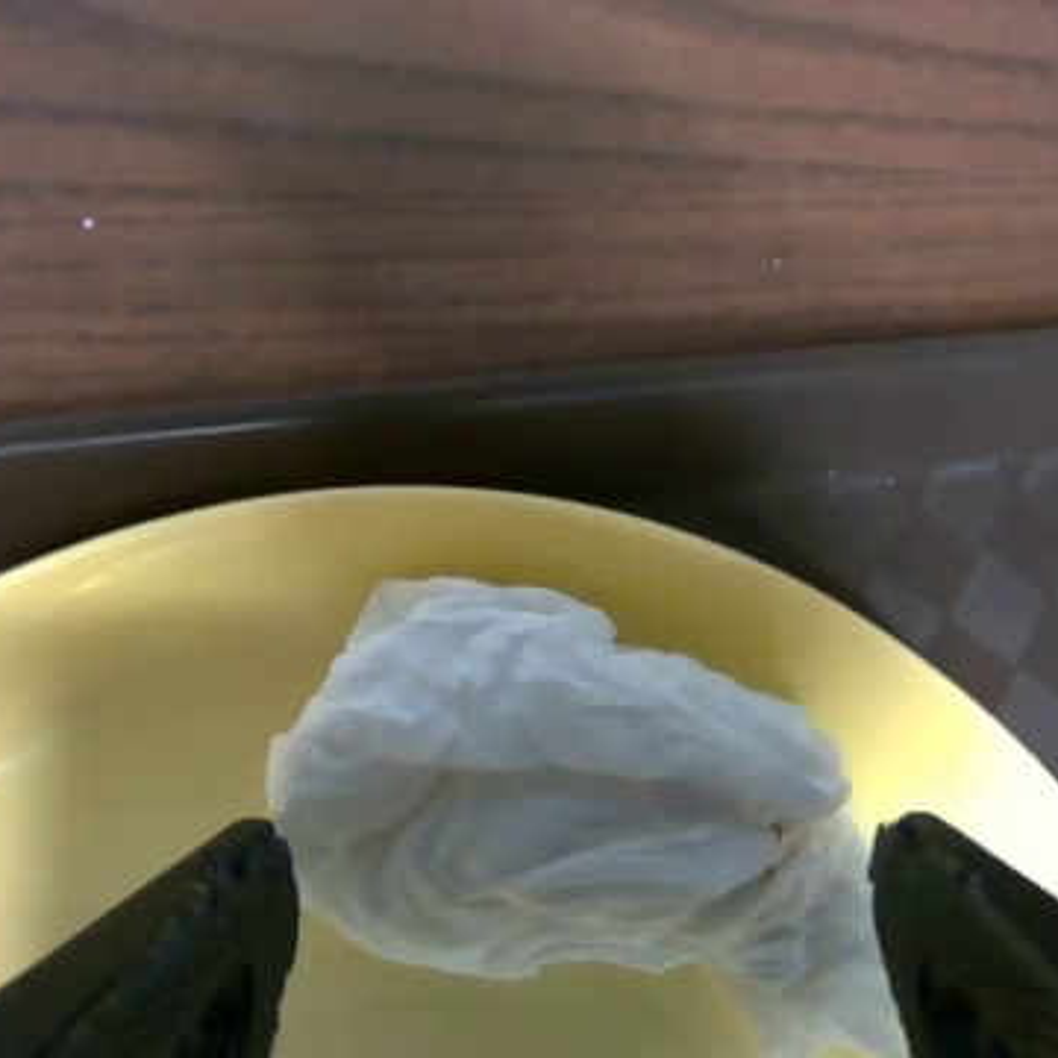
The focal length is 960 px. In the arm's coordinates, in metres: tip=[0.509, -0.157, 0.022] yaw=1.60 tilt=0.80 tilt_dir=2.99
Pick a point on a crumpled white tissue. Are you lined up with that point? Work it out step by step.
Crumpled white tissue: pixel (545, 777)
Going straight down, the gripper lands at: (567, 868)
Error right in the image ≈ -0.003 m
Error up in the image ≈ 0.008 m
Image right, in the arm's axes = (cos(yaw), sin(yaw)) = (cos(1.60), sin(1.60)) = (-0.029, 1.000)
Image up, in the arm's axes = (-sin(yaw), cos(yaw)) = (-1.000, -0.029)
Move = error right × image right + error up × image up = -0.003 × (-0.029, 1.000) + 0.008 × (-1.000, -0.029) = (-0.008, -0.003) m
New position = tip + move = (0.509, -0.157) + (-0.008, -0.003) = (0.501, -0.160) m
Length of the move = √((-0.008)² + (-0.003)²) = 0.009 m
Lined up (within 0.02 m)? 0.009 < 0.02, so yes
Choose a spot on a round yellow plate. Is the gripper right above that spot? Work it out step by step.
Round yellow plate: pixel (16, 768)
Going straight down, the gripper lands at: (567, 868)
Error right in the image ≈ -0.060 m
Error up in the image ≈ 0.009 m
Image right, in the arm's axes = (cos(yaw), sin(yaw)) = (cos(1.60), sin(1.60)) = (-0.029, 1.000)
Image up, in the arm's axes = (-sin(yaw), cos(yaw)) = (-1.000, -0.029)
Move = error right × image right + error up × image up = -0.060 × (-0.029, 1.000) + 0.009 × (-1.000, -0.029) = (-0.007, -0.060) m
New position = tip + move = (0.509, -0.157) + (-0.007, -0.060) = (0.502, -0.217) m
Length of the move = √((-0.007)² + (-0.060)²) = 0.060 m
Lined up (within 0.02 m)? 0.060 ≥ 0.02, so no
